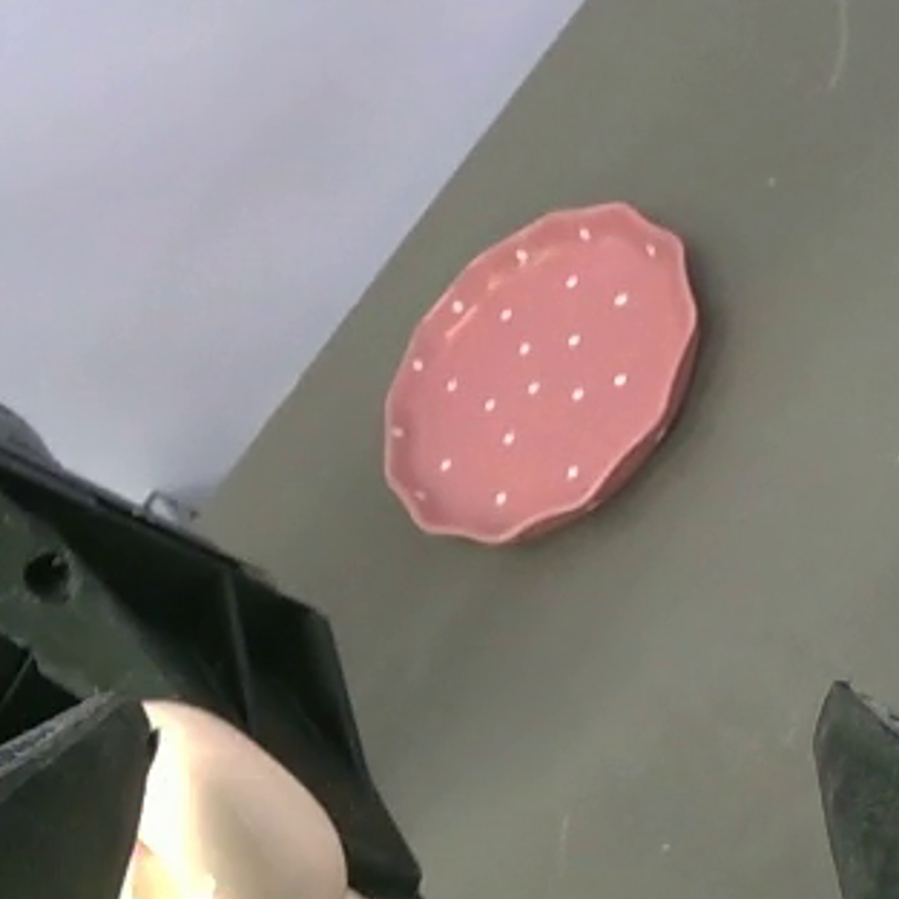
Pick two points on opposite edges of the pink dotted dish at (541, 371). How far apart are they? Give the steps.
Actual size ≈ 19.5 cm
Opposite edges: (409, 511), (679, 241)
Size in the image = √((679 - 409)² + (511 - 241)²) = 382 px
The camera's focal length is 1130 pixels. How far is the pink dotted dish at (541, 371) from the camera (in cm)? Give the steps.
Depth = focal length · actual size / size in the image = 1130 · 19.5 / 382 = 57.7 cm
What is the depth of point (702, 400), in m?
0.53
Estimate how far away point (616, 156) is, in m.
0.64
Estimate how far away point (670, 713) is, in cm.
47.8
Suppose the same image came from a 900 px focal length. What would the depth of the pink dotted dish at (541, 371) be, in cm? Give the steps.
Depth = focal length · actual size / size in the image = 900 · 19.5 / 382 = 45.9 cm
